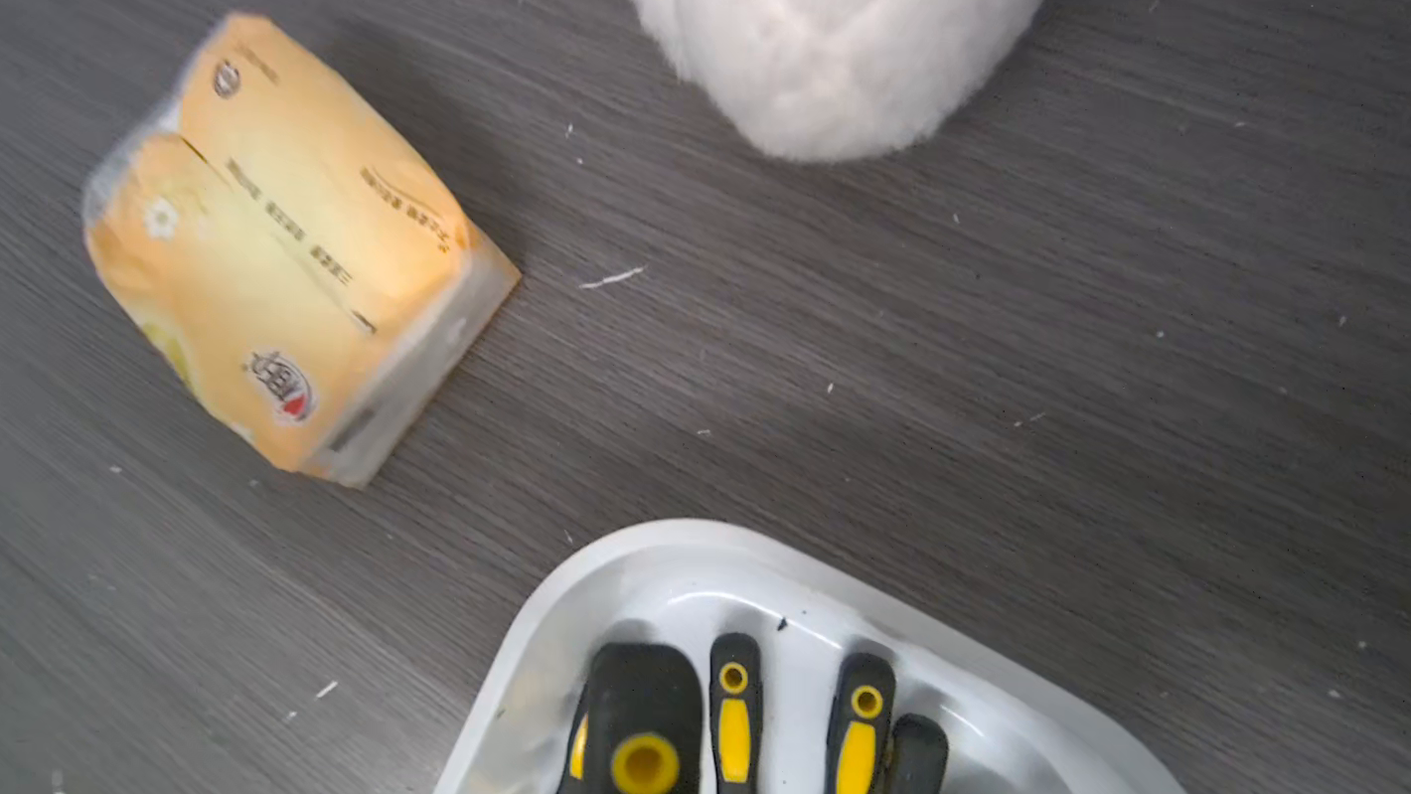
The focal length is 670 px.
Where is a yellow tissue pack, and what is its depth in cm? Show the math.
Position in the image: (289, 252)
Opposite edges: (139, 128), (439, 385)
Size in the image = √((439 - 139)² + (385 - 128)²) = 395 px
Real size ≈ 13.4 cm
Depth = focal length · real size / size in the image = 670 · 13.4 / 395 = 22.7 cm
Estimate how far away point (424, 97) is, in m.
0.257
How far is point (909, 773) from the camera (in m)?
0.179
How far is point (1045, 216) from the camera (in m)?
0.204
